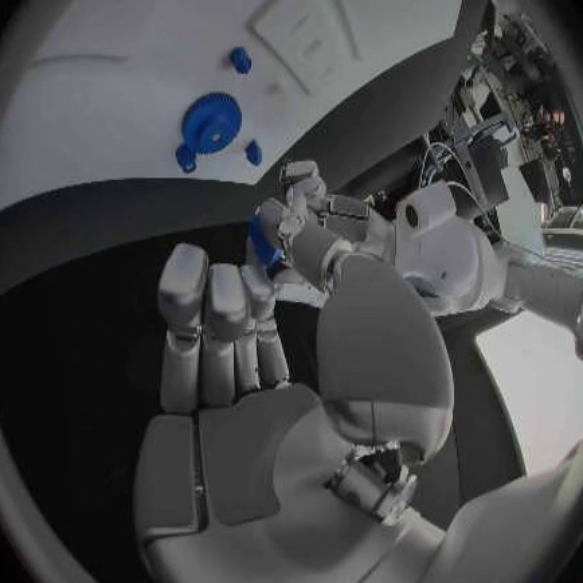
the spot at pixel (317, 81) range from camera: 146 mm.
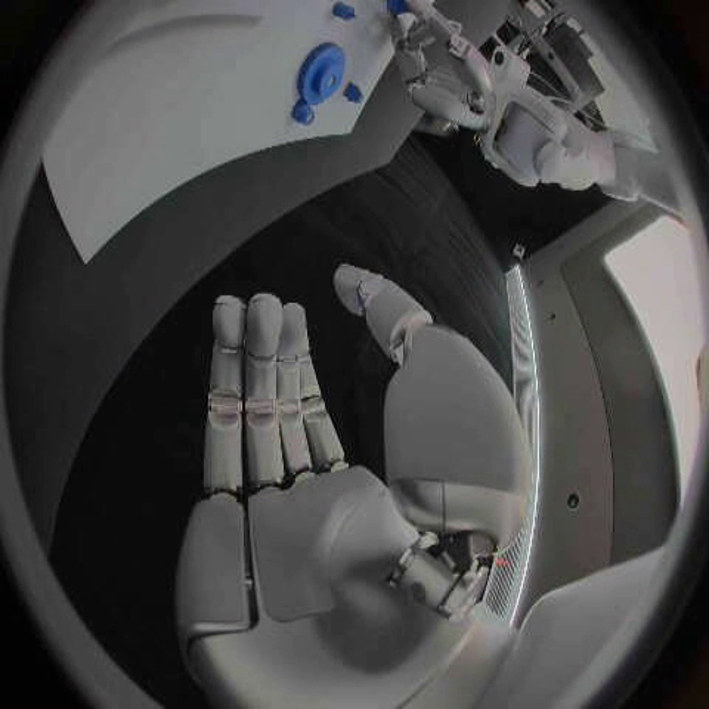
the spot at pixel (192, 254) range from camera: 191 mm.
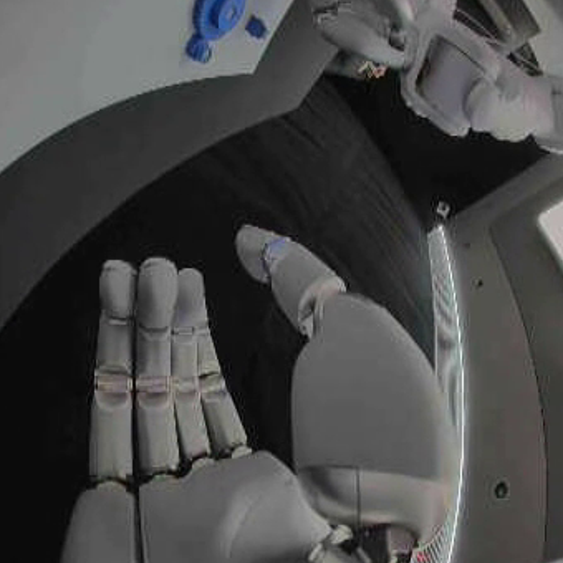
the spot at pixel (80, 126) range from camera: 126 mm.
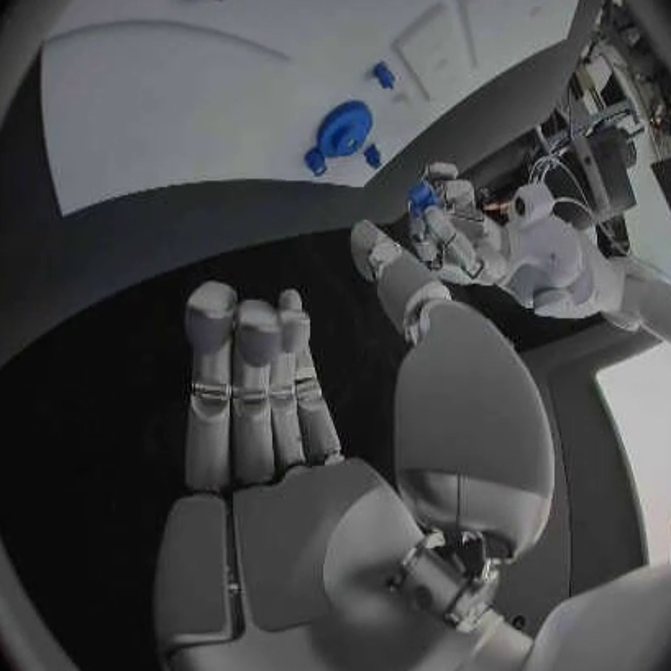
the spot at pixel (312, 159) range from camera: 202 mm.
